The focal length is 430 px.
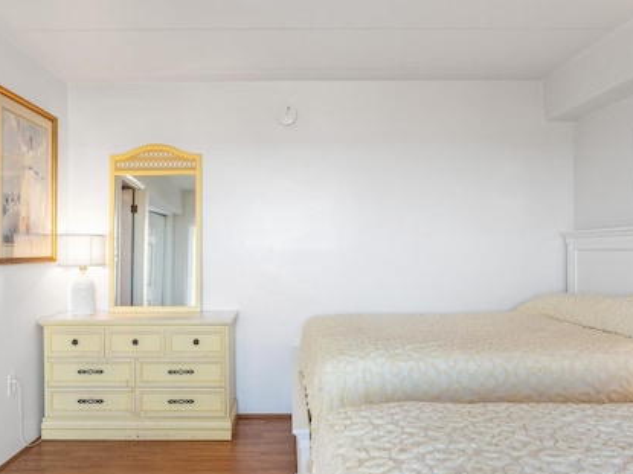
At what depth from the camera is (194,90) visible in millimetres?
3156

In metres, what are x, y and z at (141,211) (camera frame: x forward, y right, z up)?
(3.17, -1.21, 0.18)

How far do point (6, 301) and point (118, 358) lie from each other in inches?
26.1

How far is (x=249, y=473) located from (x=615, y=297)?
215 centimetres

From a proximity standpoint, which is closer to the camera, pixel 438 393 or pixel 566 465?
pixel 566 465

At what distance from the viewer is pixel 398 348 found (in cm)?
177

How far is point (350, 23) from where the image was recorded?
2.31 meters

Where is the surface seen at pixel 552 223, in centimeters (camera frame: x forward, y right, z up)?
(299, 174, 10)

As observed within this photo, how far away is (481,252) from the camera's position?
3.02 metres

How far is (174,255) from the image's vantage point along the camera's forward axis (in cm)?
313

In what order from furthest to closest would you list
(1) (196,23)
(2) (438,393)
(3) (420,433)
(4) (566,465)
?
(1) (196,23) → (2) (438,393) → (3) (420,433) → (4) (566,465)

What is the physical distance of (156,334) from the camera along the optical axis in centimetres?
274

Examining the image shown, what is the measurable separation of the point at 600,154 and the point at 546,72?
0.67 meters

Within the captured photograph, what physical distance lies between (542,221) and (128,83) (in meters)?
3.11

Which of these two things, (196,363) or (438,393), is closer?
(438,393)

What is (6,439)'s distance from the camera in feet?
8.26

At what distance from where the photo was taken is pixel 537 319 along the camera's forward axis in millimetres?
2456

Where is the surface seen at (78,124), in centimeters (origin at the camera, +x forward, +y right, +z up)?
(320, -164, 78)

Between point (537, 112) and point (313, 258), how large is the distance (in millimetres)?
1948

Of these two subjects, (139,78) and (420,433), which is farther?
(139,78)

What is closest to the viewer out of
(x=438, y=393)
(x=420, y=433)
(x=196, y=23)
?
(x=420, y=433)

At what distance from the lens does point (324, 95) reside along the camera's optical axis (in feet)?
10.2

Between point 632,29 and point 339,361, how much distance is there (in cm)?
230
